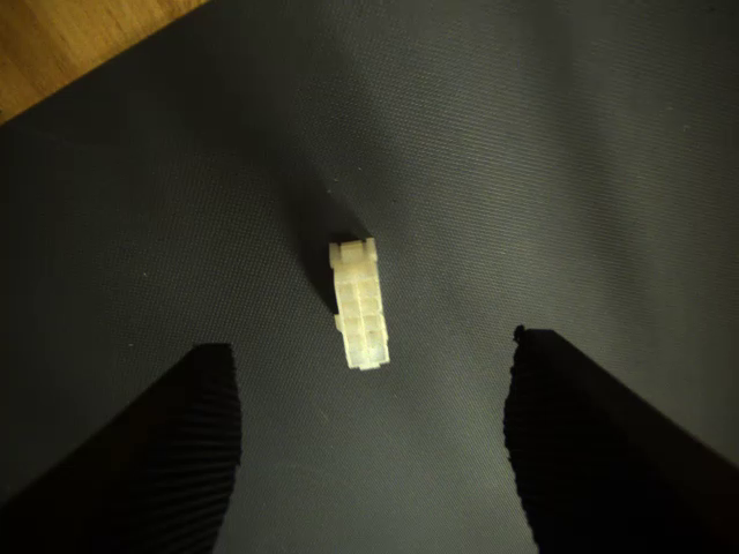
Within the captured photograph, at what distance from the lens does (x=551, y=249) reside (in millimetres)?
195

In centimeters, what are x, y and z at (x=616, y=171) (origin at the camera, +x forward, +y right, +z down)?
(18.8, 6.6, -2.8)

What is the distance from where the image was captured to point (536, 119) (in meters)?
0.181

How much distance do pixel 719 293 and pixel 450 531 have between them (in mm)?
110

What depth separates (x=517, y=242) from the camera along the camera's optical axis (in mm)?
194

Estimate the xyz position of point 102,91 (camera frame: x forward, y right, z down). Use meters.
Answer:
(0.171, -0.065, -0.045)

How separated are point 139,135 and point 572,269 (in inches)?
4.77

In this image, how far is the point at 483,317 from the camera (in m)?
0.201

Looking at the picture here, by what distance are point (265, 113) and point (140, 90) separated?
3.0 cm

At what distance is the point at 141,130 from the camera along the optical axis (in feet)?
0.573

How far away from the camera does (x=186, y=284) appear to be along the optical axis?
19.0cm

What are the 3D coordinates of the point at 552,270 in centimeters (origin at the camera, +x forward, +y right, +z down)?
(19.8, 5.1, -0.2)

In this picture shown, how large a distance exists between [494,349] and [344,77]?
0.088 metres

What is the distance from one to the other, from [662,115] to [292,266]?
0.343 ft

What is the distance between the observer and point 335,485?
218 mm

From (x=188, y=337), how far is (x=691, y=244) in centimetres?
14.3

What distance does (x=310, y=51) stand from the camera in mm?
171

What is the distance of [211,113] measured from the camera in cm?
17.4
